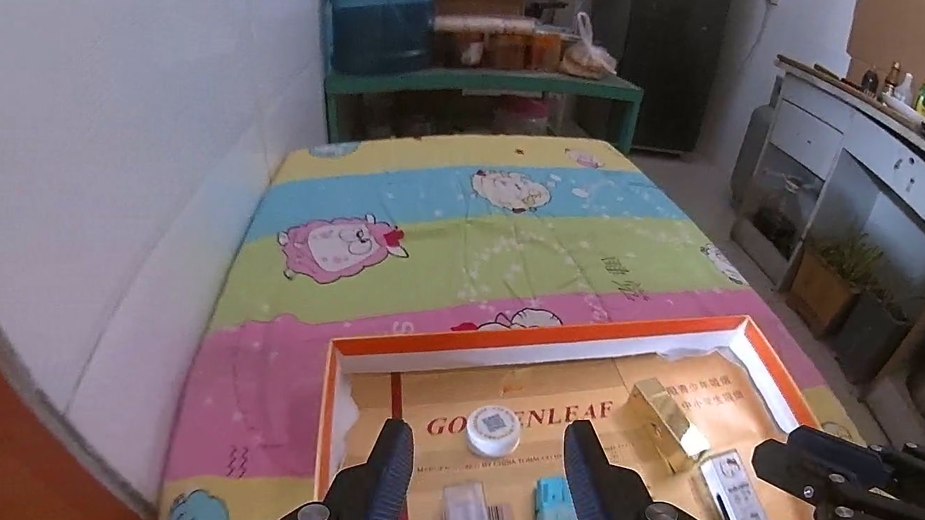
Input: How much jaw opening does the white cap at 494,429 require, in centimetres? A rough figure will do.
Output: Approximately 3 centimetres.
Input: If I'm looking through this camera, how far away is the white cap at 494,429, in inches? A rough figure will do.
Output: The white cap at 494,429 sits about 9 inches away.
